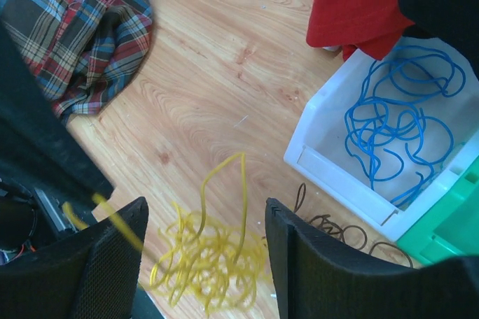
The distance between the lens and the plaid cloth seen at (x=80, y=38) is 39.1 cm.
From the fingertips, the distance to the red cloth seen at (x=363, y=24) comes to 16.3 cm.
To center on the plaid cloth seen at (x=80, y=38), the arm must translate left.
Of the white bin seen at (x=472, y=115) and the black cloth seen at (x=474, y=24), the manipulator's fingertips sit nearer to the black cloth.
